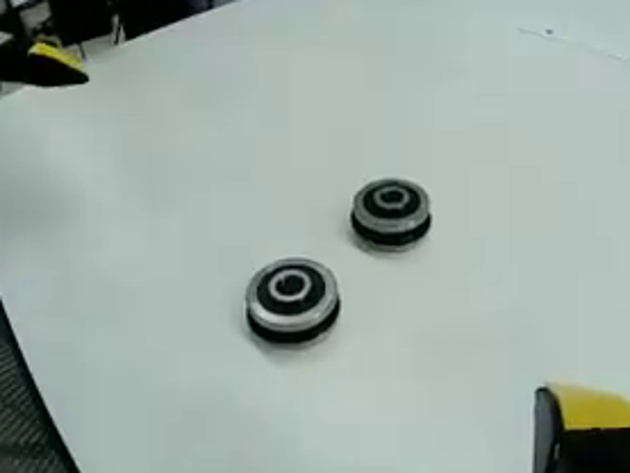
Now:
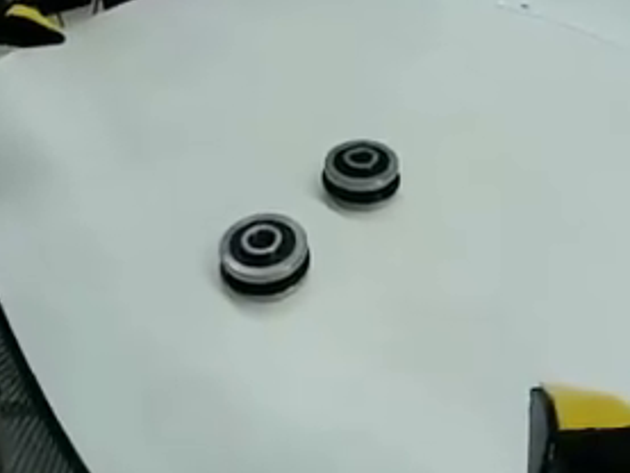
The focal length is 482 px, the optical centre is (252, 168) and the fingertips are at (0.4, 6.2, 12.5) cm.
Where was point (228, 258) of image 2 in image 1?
[255, 305]
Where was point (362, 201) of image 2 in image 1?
[393, 242]
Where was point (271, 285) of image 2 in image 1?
[300, 333]
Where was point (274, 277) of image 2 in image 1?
[303, 324]
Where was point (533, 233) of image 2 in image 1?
[565, 268]
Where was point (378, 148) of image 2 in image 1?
[409, 188]
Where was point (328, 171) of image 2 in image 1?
[358, 212]
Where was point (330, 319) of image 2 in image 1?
[360, 365]
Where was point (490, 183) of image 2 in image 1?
[520, 217]
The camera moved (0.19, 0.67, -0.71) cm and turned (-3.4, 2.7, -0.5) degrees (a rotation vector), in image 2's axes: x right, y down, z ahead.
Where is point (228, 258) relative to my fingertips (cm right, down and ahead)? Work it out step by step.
In image 1: (255, 305)
Lens distortion: too large to triangulate
Depth by eye ≈ 21.9 cm
Right of the camera = (x - centre x) · depth / focal length = (228 - 252) · 21.9 / 482 = -1.1 cm
Down from the camera = (y - centre y) · depth / focal length = (258 - 168) · 21.9 / 482 = 4.1 cm
Offset = (right, down, depth) - fingertips = (-1.1, 4.1, 21.9) - (0.4, 6.2, 12.5) = (-1.5, -2.1, 9.4) cm
Between the fingers? no
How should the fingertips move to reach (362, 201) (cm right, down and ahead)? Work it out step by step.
In image 1: (393, 242)
Lens distortion: too large to triangulate
Depth by eye ≈ 25.2 cm
Right of the camera ≈ 5.9 cm
Down from the camera ≈ 1.8 cm
Offset = (right, down, depth) - fingertips = (5.9, 1.8, 25.2) - (0.4, 6.2, 12.5) = (5.5, -4.4, 12.7) cm
Between the fingers? no
